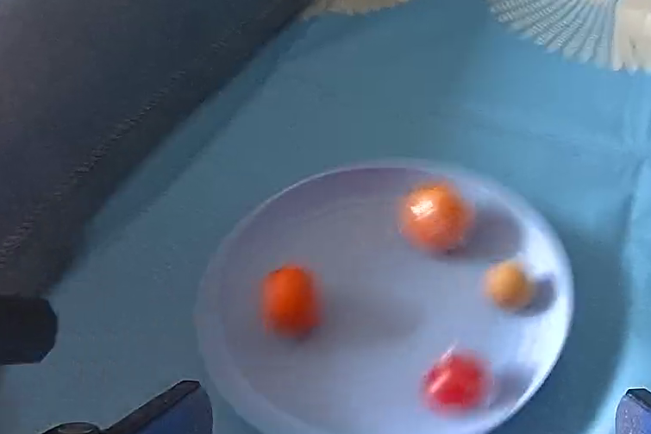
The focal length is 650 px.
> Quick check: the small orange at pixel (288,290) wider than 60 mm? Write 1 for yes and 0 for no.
0
